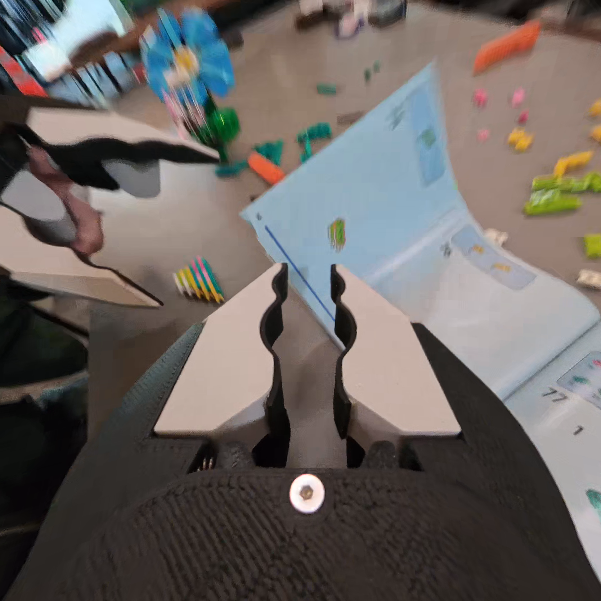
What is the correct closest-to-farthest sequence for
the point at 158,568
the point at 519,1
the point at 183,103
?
the point at 158,568
the point at 183,103
the point at 519,1

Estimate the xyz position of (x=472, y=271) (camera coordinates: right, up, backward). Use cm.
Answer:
(11.7, 2.0, -19.2)

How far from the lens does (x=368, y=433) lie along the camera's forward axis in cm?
7.0

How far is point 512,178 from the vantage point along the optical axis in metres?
0.228

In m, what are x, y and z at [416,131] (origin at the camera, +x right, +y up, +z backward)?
(0.072, 0.104, -0.172)

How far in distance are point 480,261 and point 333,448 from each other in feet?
0.509

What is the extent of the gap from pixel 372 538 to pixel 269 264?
0.224 metres

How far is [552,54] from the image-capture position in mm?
290

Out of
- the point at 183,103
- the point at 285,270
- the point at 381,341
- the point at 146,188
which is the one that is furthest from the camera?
the point at 183,103

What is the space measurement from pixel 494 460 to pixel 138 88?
0.813 metres

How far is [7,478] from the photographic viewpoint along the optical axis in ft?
0.748

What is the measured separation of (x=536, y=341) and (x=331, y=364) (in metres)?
0.118

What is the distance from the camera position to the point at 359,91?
0.359 m

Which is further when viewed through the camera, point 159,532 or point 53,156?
point 53,156

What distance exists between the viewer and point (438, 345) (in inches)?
3.35

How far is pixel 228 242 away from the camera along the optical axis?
28.6cm

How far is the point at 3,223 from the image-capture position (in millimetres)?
145

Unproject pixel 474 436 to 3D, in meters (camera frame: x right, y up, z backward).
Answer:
(0.038, -0.029, -0.062)

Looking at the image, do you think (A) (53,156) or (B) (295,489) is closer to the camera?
(B) (295,489)

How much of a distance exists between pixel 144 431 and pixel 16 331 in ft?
1.022

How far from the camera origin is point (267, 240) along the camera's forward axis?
168mm

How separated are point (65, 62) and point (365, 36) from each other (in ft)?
1.913
